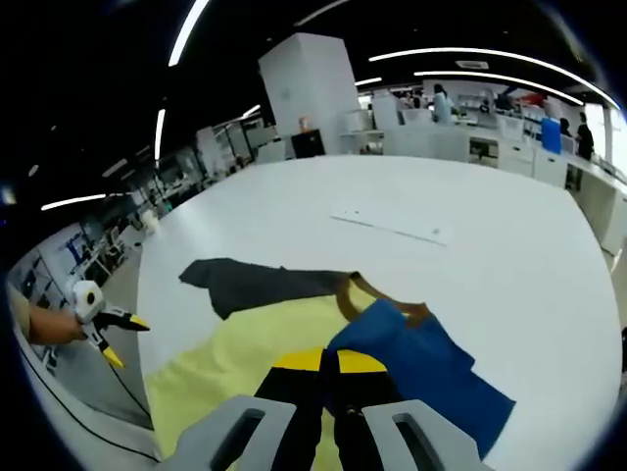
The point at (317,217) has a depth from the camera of 52.8 centimeters.
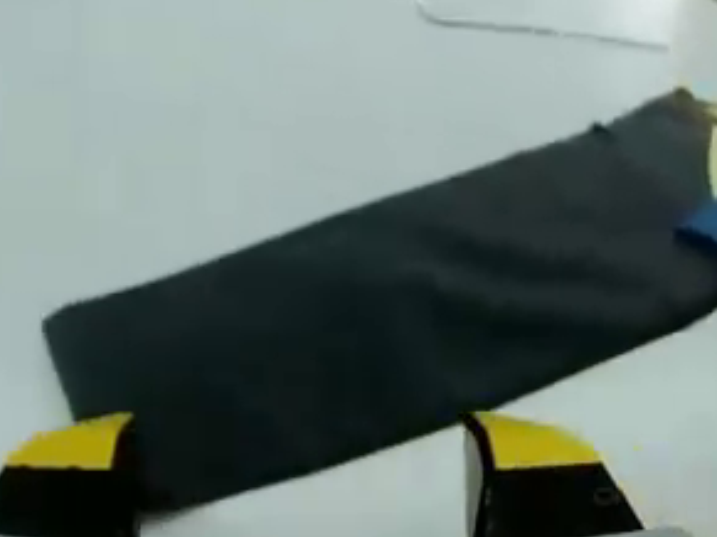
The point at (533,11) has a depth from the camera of 48.1 centimeters.
